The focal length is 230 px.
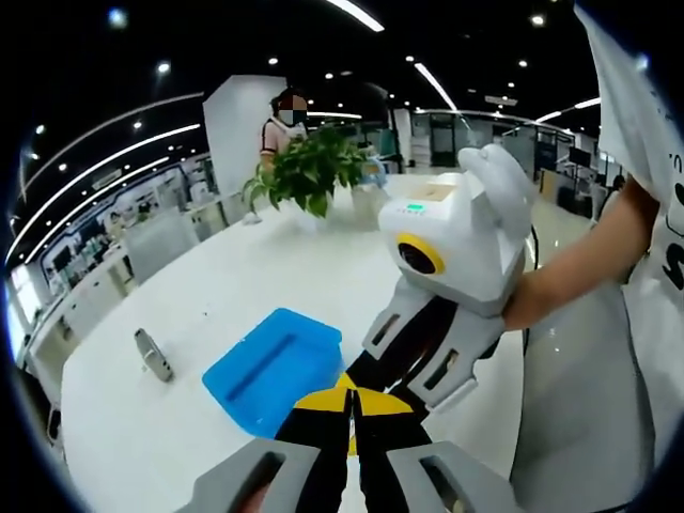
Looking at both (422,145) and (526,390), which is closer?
(526,390)

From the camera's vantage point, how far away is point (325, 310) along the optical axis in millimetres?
398

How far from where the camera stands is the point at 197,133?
302.8 centimetres

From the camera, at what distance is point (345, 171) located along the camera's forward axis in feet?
1.96

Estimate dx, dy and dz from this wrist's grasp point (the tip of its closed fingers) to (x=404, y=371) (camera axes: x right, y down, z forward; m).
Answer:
(0.031, 0.006, 0.026)

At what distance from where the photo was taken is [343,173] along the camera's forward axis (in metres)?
0.60

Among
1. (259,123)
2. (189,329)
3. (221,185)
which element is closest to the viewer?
(189,329)

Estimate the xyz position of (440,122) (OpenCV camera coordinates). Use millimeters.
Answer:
(2076, -3665, 4106)

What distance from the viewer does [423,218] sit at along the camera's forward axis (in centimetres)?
9.6

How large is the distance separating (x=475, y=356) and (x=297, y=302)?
1.184 ft

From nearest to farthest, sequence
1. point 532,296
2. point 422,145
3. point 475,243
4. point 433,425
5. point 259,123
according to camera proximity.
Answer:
1. point 475,243
2. point 532,296
3. point 433,425
4. point 259,123
5. point 422,145

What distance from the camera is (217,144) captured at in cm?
279.4

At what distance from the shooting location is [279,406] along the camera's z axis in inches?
7.98

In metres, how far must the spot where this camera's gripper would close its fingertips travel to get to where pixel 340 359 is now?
0.19

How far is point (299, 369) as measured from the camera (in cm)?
29.4

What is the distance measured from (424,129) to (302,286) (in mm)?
5523

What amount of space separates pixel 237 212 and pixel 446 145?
15.568 ft

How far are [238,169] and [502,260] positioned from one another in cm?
370.6

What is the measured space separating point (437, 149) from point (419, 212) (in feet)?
18.79

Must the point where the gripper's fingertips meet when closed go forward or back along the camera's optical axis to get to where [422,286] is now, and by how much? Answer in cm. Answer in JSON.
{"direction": "forward", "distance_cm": 2.7}

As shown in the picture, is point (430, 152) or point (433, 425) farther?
point (430, 152)

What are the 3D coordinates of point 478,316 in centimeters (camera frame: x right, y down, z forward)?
(7.3, 2.3, 11.5)

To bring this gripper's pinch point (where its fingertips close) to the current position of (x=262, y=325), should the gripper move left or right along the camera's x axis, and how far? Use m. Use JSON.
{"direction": "left", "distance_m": 0.137}

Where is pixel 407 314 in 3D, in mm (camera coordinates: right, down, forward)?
(36, 25, 145)

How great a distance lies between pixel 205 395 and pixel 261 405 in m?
0.10

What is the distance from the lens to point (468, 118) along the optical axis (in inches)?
150.65

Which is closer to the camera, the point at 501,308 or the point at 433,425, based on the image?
the point at 501,308
